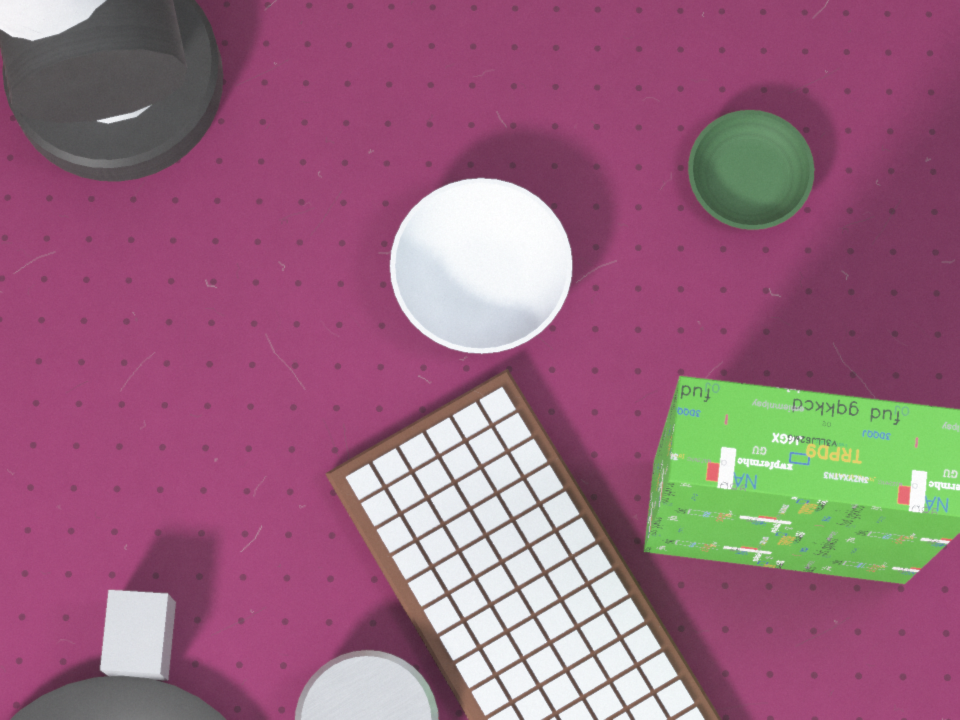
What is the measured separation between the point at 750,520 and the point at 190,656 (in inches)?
14.26

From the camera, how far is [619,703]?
4.715 feet

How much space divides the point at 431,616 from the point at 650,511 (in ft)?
0.48

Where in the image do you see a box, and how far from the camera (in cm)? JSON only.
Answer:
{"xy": [804, 480], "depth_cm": 125.8}

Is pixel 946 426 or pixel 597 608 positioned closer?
pixel 946 426

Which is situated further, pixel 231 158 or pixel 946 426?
pixel 231 158

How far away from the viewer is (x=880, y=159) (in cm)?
153.6

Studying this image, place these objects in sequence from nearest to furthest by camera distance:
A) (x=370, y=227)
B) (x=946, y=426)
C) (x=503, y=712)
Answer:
(x=946, y=426) → (x=503, y=712) → (x=370, y=227)

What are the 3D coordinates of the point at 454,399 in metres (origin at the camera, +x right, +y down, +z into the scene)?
(-0.016, 0.024, 1.488)

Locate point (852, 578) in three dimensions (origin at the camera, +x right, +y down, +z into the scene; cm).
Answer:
(22.8, 13.4, 147.1)

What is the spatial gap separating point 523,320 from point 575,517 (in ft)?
0.42

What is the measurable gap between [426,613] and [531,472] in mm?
108

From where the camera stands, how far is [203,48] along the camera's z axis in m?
1.52

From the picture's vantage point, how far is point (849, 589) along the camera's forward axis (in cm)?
147.0

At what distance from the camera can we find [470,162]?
1538 millimetres

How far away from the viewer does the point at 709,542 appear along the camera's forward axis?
55.77 inches

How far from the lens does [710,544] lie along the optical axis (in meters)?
1.42

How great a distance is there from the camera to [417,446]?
1476 millimetres
